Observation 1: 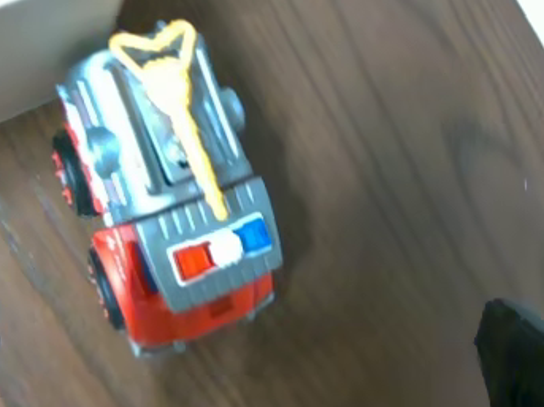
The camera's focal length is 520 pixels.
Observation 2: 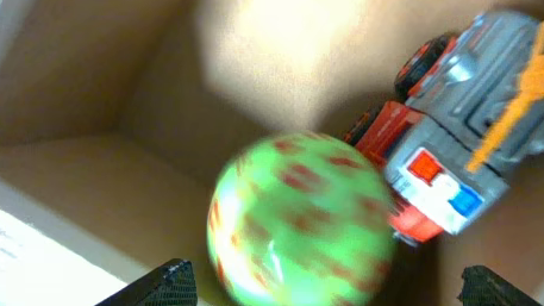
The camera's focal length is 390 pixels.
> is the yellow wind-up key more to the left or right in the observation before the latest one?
Left.
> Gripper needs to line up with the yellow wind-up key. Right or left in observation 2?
Right.
